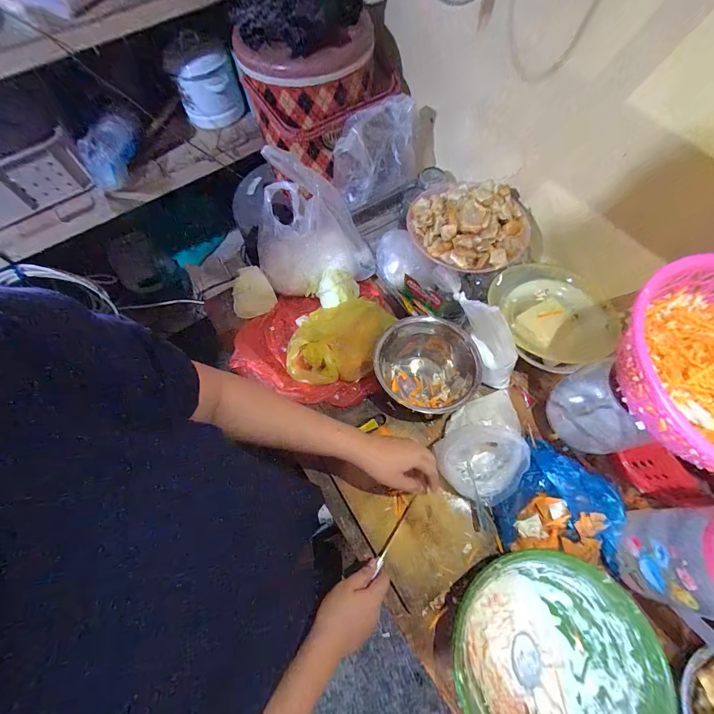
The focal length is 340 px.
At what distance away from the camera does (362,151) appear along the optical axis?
685mm

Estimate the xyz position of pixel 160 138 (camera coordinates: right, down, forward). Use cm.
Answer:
(-57.3, -63.9, 99.9)

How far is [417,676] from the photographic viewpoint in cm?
105.6

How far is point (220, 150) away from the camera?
105.7 cm

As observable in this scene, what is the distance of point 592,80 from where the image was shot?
1.640ft

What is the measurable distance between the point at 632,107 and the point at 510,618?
72.7 cm

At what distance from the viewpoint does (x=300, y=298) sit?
0.706 m

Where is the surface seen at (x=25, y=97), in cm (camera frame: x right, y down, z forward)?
(-84.0, -65.8, 86.6)

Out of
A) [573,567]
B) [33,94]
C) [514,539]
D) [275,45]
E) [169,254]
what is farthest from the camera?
[169,254]

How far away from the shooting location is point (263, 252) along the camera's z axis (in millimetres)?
639

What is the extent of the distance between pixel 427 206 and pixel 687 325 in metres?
0.419

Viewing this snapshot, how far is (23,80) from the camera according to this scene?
0.851 m

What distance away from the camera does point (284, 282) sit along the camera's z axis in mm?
687

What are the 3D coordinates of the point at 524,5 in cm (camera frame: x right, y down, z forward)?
(24.7, -51.8, 50.4)

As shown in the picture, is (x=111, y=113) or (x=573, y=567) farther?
(x=111, y=113)

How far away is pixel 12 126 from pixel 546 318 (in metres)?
1.395

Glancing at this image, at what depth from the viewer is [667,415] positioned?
0.348 m

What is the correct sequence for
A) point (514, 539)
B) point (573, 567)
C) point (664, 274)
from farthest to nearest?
point (514, 539)
point (573, 567)
point (664, 274)

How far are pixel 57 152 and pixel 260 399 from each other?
1069 millimetres

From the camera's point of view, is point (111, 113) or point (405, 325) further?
point (111, 113)

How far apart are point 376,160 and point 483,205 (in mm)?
297

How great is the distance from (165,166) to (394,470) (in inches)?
43.22

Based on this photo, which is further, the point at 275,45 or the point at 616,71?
the point at 275,45
